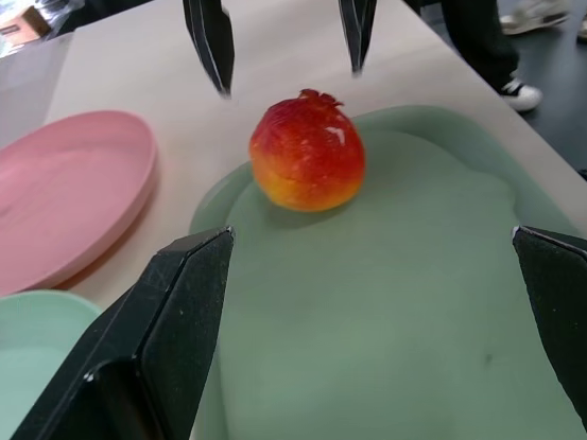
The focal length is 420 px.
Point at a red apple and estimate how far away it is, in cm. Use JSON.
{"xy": [309, 155], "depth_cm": 22.3}
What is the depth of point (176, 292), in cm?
6.9
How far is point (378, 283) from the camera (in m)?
0.221
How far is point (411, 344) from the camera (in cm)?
19.5
